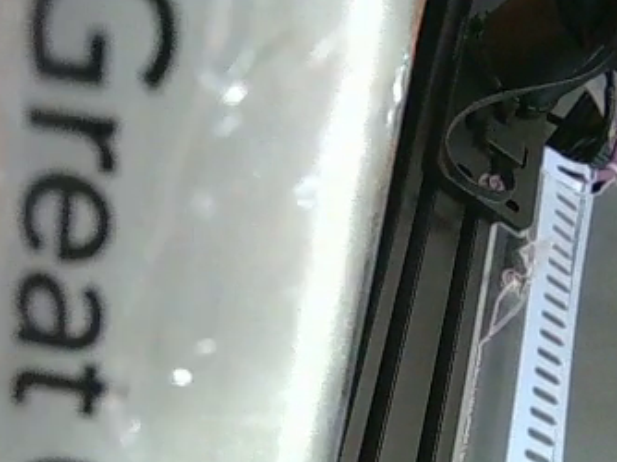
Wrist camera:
what depth is pixel (422,154) at 37.5cm.
Estimate the distance between the camera and pixel (575,350). 39.1cm.
Any idea how far pixel (422,154) is from pixel (449,318)? 8.6cm.
